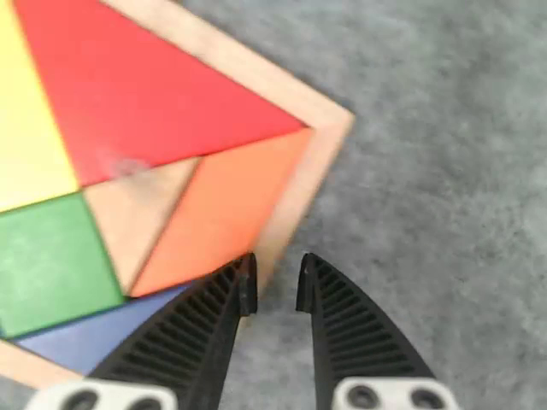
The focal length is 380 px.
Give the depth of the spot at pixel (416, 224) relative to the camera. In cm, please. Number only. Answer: 14.0
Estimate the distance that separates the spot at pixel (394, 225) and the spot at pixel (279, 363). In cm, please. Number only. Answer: 6.5
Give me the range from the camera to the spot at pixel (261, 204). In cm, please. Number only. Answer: 12.1
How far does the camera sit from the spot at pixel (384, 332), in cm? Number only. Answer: 9.1
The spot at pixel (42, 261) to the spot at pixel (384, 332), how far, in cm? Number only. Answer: 9.7
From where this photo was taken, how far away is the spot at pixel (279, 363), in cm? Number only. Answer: 13.8
